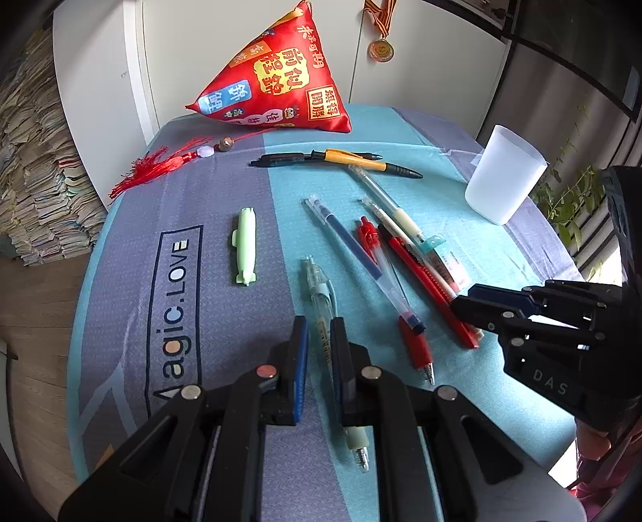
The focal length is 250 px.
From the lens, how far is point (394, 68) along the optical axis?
1.625 ft

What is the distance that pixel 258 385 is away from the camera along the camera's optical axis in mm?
71

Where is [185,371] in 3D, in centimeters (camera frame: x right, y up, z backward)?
(-8.0, -6.4, -11.9)

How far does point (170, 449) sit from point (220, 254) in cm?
14.7

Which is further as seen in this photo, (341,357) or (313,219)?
(313,219)

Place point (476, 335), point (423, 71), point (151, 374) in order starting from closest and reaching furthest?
1. point (151, 374)
2. point (476, 335)
3. point (423, 71)

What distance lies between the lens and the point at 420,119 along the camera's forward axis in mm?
396

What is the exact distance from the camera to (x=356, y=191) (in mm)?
231

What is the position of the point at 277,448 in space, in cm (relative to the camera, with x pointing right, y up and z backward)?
(-2.4, -9.9, -10.2)

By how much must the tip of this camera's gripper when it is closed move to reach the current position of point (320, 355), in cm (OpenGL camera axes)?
(-0.1, -2.0, -0.7)

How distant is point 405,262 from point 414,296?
0.090ft

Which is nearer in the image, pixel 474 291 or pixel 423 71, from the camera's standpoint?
pixel 474 291

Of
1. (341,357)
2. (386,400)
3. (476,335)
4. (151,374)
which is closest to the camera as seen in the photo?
(386,400)

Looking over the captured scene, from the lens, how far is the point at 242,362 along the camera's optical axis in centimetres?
12.9

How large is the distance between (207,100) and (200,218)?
0.453 ft

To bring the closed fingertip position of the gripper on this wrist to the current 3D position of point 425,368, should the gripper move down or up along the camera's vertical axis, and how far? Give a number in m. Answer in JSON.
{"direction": "down", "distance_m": 0.031}

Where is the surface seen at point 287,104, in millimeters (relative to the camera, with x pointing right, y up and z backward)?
(-41, 186, -246)

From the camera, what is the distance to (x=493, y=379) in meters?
0.131

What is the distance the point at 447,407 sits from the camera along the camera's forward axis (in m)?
0.057

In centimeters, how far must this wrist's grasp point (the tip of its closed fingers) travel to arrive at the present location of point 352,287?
4.6

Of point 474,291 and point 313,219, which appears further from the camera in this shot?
point 313,219

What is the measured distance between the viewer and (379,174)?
10.00 inches

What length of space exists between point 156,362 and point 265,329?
0.248ft

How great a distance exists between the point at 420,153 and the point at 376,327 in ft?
0.851

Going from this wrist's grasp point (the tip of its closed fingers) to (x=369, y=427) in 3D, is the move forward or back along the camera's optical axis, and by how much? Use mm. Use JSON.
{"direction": "back", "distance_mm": 18}

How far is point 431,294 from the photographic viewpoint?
16.4cm

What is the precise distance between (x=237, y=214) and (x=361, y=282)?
0.116 meters
